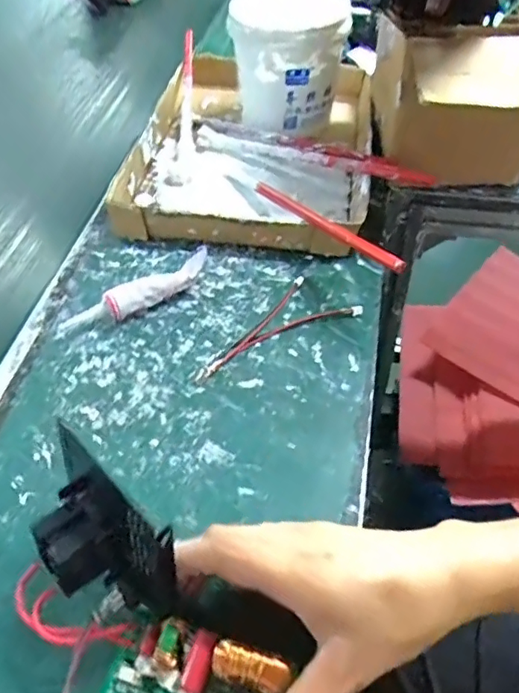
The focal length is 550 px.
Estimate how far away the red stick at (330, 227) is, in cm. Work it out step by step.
Opposite edges: (255, 187), (404, 269)
Real span: about 14.2 cm
Span in pixels = sqrt((404 - 255)^2 + (269 - 187)^2) = 170 px
Distance = focal length * real span / span in pixels = 550 * 14.2 / 170 = 45.9 cm
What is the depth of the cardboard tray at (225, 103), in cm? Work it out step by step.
Opposite edges: (107, 191), (369, 191)
Real span: about 28.3 cm
Span in pixels = 369 - 107 = 262 px
Distance = focal length * real span / span in pixels = 550 * 28.3 / 262 = 59.4 cm
